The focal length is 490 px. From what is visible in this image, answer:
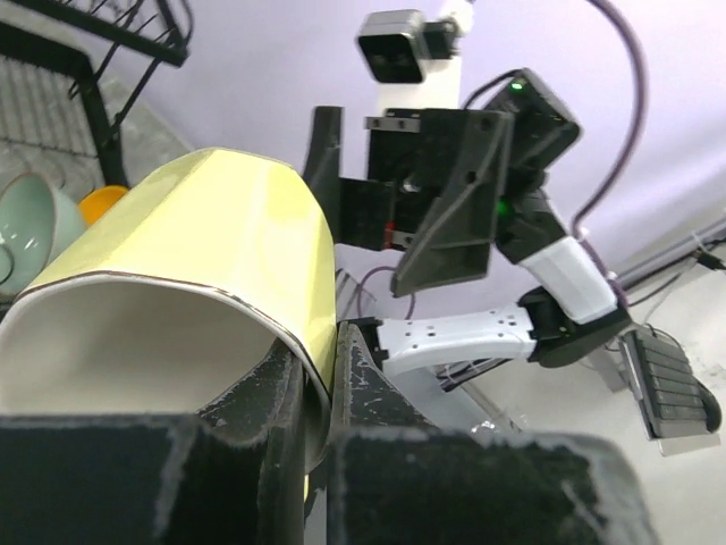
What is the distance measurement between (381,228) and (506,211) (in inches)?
4.88

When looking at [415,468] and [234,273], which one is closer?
[415,468]

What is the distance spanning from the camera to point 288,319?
0.111 meters

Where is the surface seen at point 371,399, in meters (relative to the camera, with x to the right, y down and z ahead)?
(0.001, 0.022, 0.086)

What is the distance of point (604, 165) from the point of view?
2.532ft

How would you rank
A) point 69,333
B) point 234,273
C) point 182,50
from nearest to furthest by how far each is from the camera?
point 234,273
point 69,333
point 182,50

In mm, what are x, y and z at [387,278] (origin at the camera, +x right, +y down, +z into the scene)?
(46, 12, 933)

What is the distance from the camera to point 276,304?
111 millimetres

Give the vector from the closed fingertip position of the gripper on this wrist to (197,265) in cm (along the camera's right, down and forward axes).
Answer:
(-2.6, -2.0, -4.2)

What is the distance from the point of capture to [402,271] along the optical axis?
0.267 m

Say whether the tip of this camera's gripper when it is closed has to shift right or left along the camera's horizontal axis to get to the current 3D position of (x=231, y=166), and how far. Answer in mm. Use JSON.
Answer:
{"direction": "left", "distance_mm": 31}

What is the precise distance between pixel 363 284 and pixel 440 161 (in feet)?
2.095

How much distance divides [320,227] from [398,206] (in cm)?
20.4

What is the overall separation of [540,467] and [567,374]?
122.1 cm

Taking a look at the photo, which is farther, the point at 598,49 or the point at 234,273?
the point at 598,49

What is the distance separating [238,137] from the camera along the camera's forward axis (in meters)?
0.845

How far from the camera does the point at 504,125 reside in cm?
28.6

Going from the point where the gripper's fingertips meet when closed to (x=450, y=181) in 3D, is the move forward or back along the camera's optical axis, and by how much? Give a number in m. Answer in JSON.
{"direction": "forward", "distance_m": 0.142}

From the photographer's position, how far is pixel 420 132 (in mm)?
326

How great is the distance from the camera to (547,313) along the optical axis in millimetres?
607

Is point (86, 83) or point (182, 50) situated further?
point (86, 83)

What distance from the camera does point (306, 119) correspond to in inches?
31.73

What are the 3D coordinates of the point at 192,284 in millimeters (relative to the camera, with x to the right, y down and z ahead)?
(-35, 2, 100)

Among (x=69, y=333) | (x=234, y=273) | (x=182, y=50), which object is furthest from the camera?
(x=182, y=50)

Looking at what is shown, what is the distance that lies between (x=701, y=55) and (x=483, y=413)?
0.714m

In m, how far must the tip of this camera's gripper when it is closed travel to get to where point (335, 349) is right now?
0.026

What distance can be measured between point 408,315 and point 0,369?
86.2 cm
